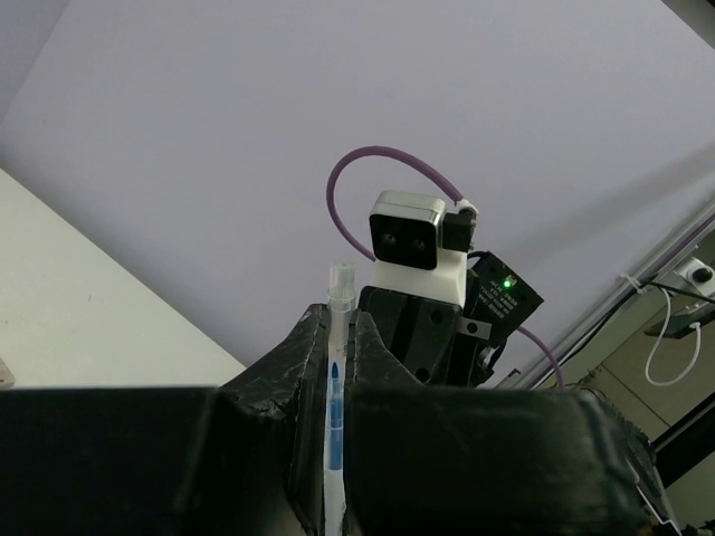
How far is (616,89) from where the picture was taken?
66.5cm

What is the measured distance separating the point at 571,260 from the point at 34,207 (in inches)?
35.27

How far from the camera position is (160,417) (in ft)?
0.107

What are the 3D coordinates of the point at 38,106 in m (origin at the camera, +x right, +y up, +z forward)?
(-0.551, 0.286, 0.748)

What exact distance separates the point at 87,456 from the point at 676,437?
3.549m

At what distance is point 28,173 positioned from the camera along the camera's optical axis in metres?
0.775

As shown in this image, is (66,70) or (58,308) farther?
(66,70)

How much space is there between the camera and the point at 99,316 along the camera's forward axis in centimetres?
62.2

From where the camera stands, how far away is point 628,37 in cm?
64.9

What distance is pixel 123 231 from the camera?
78.4 cm

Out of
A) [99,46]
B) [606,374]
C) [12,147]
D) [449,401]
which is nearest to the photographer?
[449,401]

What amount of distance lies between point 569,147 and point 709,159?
8.47 inches

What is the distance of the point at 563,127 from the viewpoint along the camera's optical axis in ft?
2.242

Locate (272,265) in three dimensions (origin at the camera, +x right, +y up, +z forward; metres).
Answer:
(-0.151, 0.012, 0.776)

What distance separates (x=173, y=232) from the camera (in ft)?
2.550

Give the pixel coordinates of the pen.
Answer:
(333,424)

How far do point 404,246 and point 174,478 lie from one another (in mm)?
231

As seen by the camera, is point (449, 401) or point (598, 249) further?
point (598, 249)
